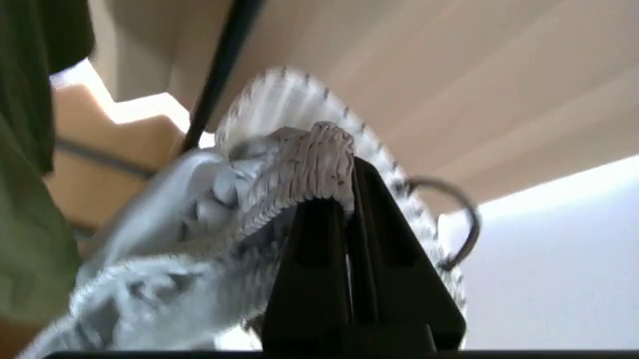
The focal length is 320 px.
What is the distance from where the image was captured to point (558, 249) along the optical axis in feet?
2.491

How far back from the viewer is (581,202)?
741 millimetres

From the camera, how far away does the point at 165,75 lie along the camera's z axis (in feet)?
2.410

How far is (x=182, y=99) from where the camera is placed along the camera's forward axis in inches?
31.58

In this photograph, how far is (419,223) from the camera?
0.518 meters
